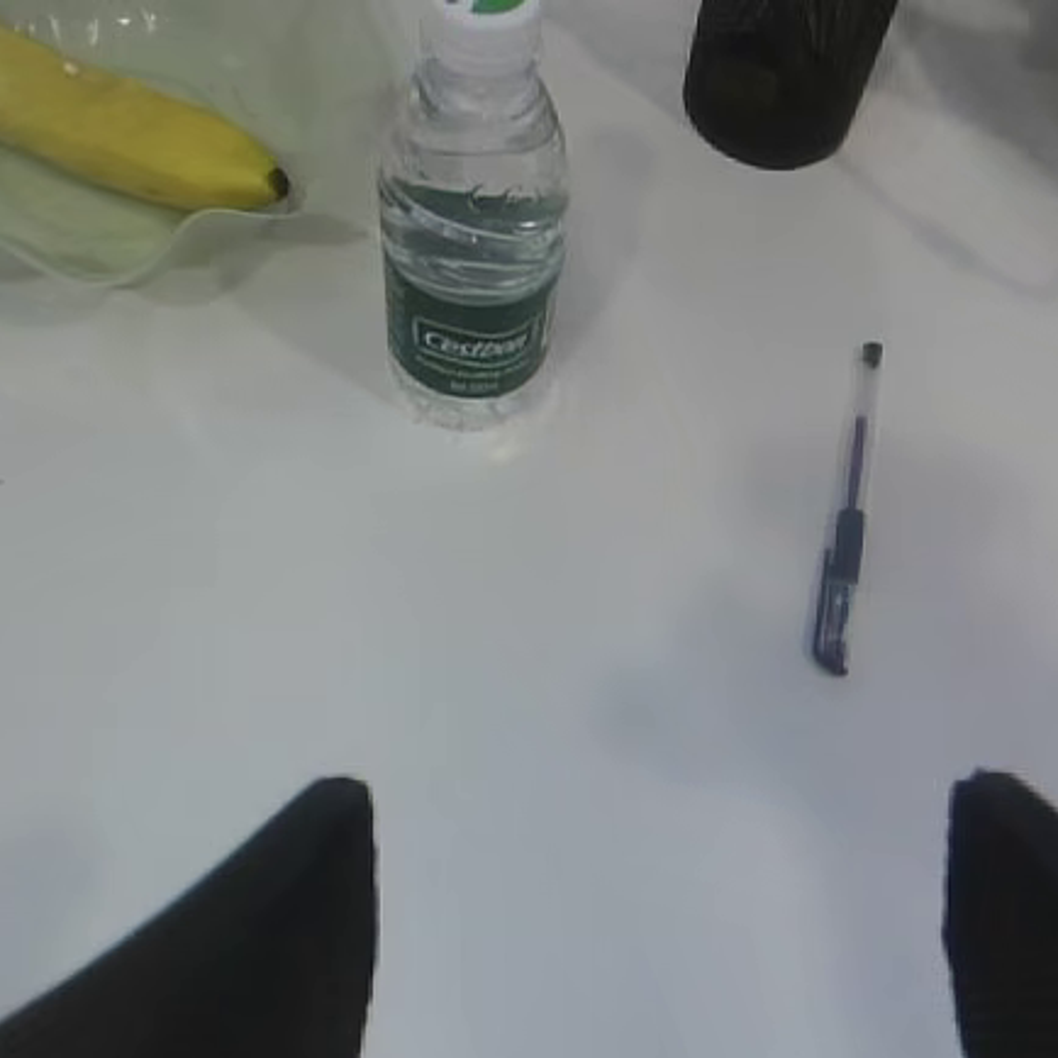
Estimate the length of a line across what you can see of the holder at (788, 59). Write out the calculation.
Real size ≈ 8.1 cm
Edges: (683, 85), (866, 85)
Apparent size = 866 - 683 = 183 px
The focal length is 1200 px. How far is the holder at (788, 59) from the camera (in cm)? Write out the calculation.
Depth = focal length · real size / apparent size = 1200 · 8.1 / 183 = 53.1 cm
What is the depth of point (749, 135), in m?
0.533
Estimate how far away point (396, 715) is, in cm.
39.7
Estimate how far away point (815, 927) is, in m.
0.385
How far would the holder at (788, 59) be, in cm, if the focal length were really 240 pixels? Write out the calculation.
Depth = focal length · real size / apparent size = 240 · 8.1 / 183 = 10.6 cm
